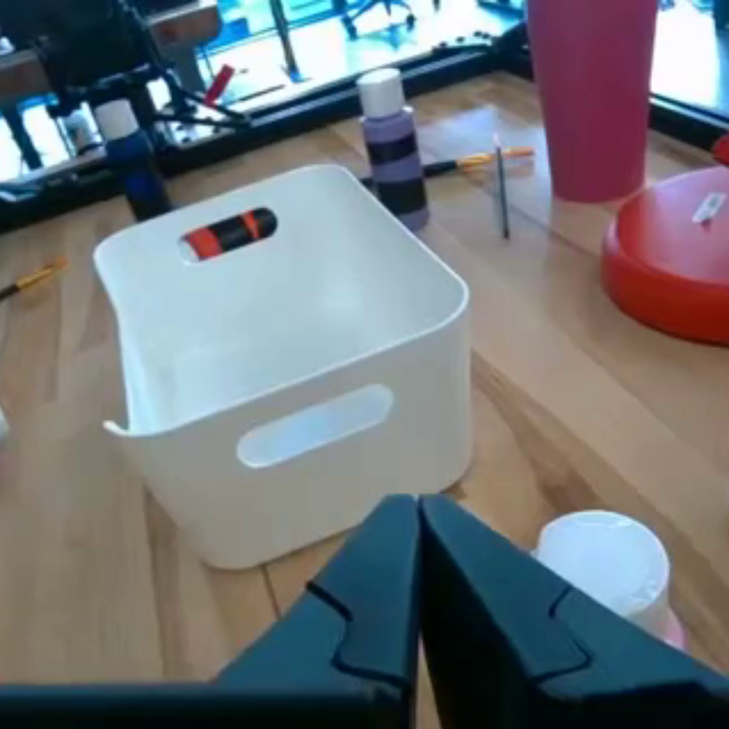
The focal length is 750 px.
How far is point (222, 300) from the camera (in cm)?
42.5
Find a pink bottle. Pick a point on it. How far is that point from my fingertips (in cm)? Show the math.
Where the fingertips would meet: at (431, 530), depth ≈ 10.9 cm
Pink bottle: at (588, 33), depth ≈ 41.7 cm
Ahead = object depth − fingertip depth = 41.7 − 10.9 = 30.8 cm
Right of the fingertips ≈ 11.9 cm
Down from the fingertips ≈ -22.8 cm
Straight-line distance = √(ahead² + right² + down²) = √(30.8² + 11.9² + (-22.8)²) = 40.1 cm
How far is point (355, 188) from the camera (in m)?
0.371
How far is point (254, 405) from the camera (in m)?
0.245
